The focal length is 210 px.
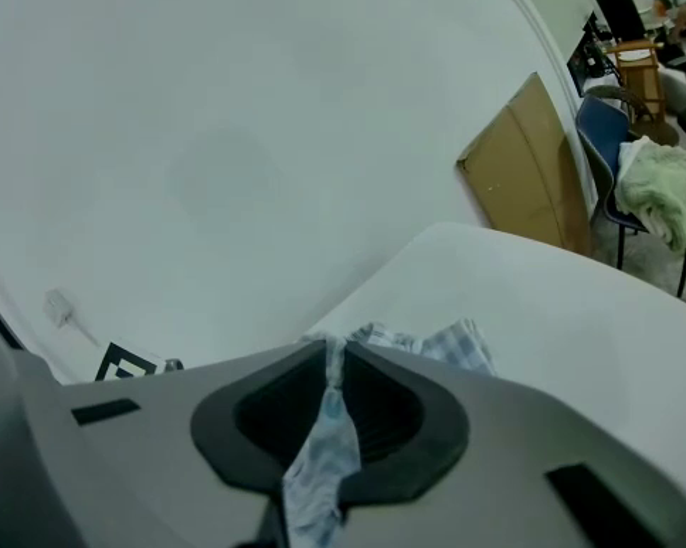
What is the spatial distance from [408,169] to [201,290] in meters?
0.547

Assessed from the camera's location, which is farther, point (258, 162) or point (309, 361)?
point (258, 162)

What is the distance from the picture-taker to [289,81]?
0.319 metres

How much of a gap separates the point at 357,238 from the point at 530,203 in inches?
23.97

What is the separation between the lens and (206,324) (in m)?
0.459

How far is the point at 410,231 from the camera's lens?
0.505m

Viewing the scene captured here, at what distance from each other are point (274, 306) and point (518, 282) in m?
0.453

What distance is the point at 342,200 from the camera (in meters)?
0.438

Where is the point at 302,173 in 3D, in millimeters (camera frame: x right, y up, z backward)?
(-82, 202, -398)

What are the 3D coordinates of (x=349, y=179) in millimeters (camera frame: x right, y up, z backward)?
(14, 201, -425)

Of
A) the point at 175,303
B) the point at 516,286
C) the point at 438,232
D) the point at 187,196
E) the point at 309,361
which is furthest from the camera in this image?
the point at 175,303

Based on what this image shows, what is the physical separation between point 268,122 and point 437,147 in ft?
1.297

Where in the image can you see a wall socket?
(58, 303)

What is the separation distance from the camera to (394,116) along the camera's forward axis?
39.5cm

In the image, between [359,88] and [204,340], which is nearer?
[359,88]

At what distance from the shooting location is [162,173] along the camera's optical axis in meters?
0.321

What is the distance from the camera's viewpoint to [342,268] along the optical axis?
495 millimetres

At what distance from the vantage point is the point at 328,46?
302 millimetres
